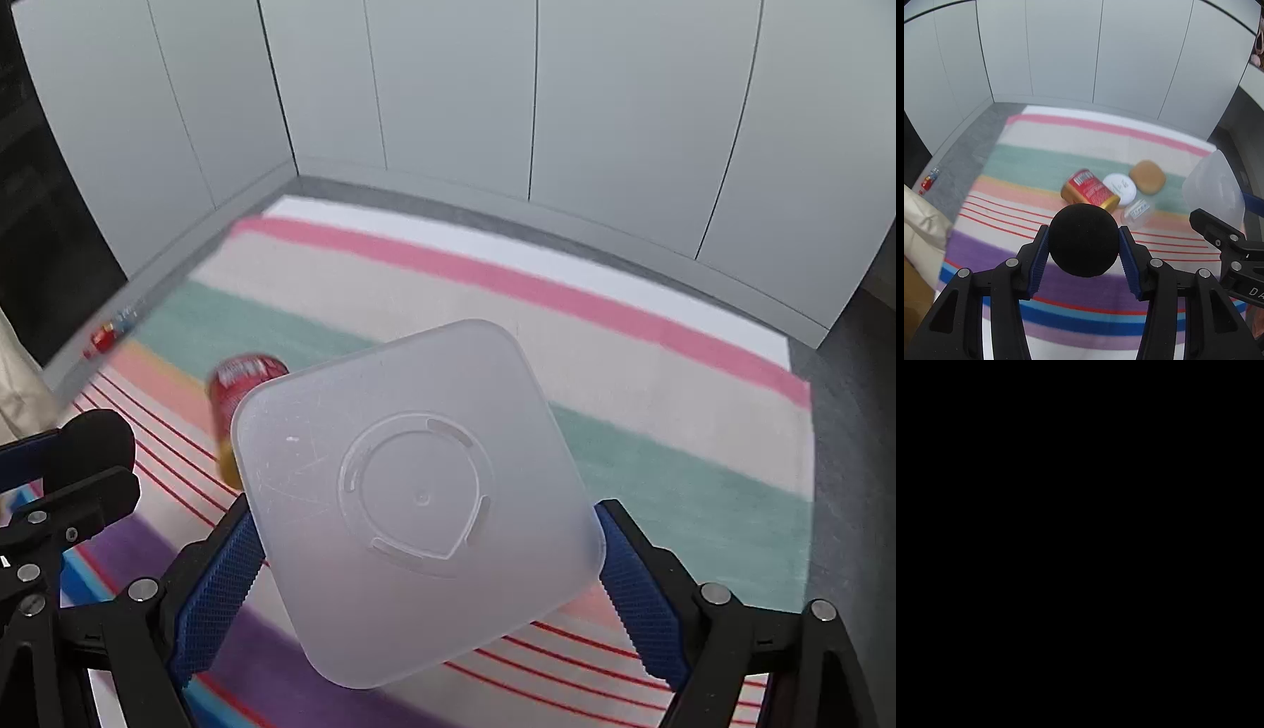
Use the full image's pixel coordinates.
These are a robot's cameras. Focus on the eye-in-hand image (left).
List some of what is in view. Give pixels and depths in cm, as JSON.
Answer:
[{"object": "translucent square container", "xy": [417, 501], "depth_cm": 10.0}]

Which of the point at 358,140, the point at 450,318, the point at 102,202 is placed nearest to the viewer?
the point at 450,318

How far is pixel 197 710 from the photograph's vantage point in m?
0.147

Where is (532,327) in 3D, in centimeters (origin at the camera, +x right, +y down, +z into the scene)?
(6.1, -2.7, 31.0)

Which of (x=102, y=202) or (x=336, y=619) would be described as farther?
(x=102, y=202)

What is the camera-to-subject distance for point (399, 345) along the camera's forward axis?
0.114m

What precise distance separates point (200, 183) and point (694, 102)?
136.3cm

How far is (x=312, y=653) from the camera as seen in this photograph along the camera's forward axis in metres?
0.084

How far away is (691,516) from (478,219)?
3.643 ft

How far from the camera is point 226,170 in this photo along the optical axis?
1188mm

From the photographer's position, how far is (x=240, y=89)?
107.0 cm

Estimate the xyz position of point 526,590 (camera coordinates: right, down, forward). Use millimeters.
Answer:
(20, 55, 95)

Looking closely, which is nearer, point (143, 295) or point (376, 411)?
point (376, 411)

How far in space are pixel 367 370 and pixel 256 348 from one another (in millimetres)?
231

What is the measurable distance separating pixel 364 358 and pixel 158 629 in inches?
3.24

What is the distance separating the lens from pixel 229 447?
0.194 meters

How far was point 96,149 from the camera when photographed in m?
0.749

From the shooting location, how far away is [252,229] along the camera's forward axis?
16.14 inches
